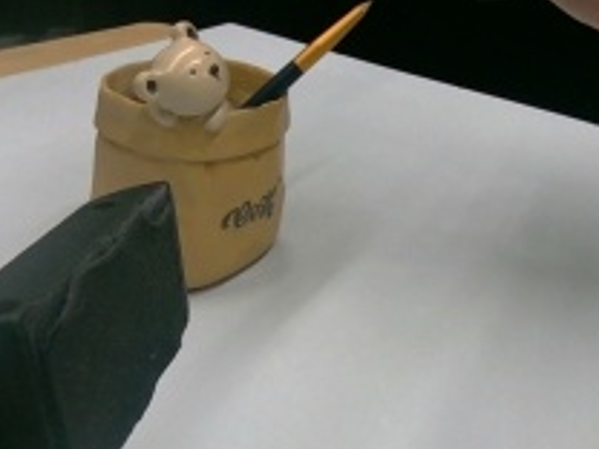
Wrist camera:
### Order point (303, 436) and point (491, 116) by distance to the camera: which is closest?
point (303, 436)

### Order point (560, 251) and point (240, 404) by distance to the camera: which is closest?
point (240, 404)

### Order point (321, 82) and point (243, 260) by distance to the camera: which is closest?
point (243, 260)

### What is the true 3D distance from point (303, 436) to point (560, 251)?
193 millimetres

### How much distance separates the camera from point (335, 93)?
518 millimetres

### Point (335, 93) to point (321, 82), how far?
26 millimetres

